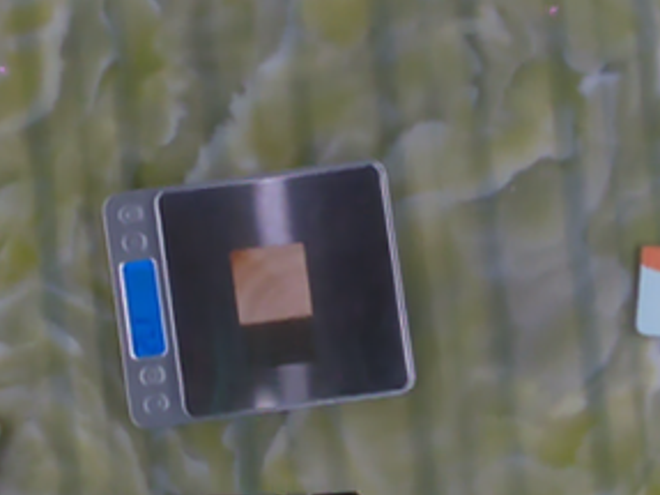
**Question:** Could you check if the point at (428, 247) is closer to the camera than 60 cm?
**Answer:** yep

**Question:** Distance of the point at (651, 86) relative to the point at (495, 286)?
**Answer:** approx. 11.7 cm

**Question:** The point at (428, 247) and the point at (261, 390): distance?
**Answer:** approx. 10.1 cm

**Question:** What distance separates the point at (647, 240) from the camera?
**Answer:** approx. 48.5 cm

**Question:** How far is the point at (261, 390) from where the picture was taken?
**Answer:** approx. 46.2 cm

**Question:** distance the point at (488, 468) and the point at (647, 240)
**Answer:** approx. 12.8 cm

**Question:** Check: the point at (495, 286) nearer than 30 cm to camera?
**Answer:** nope

